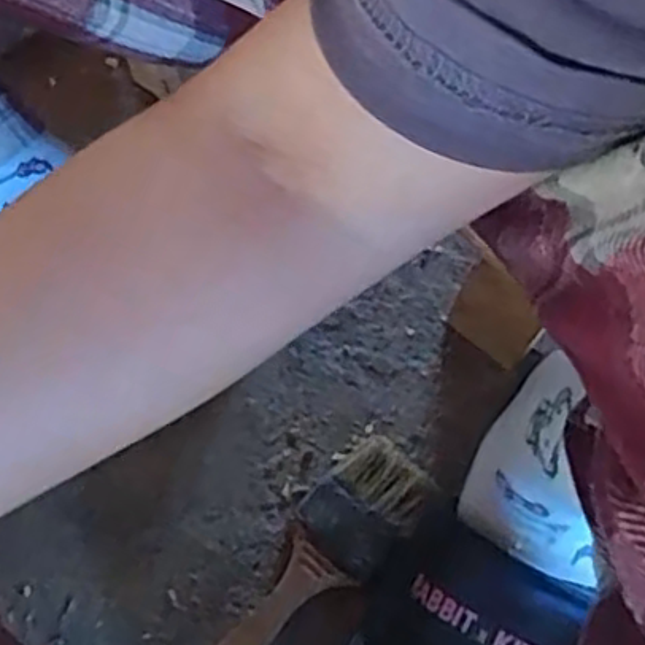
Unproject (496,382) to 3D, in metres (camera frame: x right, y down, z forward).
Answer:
(0.107, 0.036, 0.582)

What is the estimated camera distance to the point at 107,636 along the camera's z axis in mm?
510

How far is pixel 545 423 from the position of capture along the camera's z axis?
42.8 centimetres

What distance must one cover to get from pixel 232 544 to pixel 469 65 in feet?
1.323

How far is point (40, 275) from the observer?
224 millimetres

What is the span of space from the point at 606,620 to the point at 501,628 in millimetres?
104

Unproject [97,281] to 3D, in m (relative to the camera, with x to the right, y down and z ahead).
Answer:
(-0.054, -0.010, 0.221)

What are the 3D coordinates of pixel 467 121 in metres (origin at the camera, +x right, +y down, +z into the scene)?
(0.029, -0.041, 0.190)

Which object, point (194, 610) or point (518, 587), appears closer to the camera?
point (518, 587)

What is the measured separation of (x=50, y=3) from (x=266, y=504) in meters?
0.296

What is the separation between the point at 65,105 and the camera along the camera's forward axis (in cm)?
63.2

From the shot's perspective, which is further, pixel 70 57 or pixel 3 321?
pixel 70 57

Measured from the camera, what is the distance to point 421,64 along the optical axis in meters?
0.187

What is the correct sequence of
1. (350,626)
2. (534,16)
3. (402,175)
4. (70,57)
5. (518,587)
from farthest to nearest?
(70,57) > (350,626) > (518,587) > (402,175) > (534,16)

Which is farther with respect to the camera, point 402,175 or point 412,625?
point 412,625

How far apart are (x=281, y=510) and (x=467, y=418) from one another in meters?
0.128

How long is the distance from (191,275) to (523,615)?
282 mm

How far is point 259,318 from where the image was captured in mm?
230

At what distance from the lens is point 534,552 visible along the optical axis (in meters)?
0.454

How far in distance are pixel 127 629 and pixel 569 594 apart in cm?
23.7

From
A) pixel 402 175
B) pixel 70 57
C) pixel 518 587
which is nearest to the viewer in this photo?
pixel 402 175

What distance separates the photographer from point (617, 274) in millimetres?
187

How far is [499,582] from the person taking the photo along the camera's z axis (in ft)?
1.438
